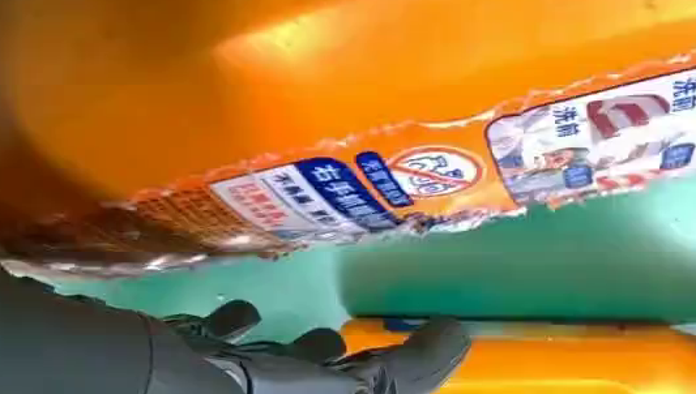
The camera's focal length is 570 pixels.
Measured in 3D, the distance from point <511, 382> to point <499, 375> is 9 mm.
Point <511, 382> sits 398 mm from the camera.
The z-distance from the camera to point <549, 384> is 393 mm.
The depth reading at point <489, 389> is 402 mm.
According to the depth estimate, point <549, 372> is 393 mm from the camera.
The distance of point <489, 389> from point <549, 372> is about 43 mm.
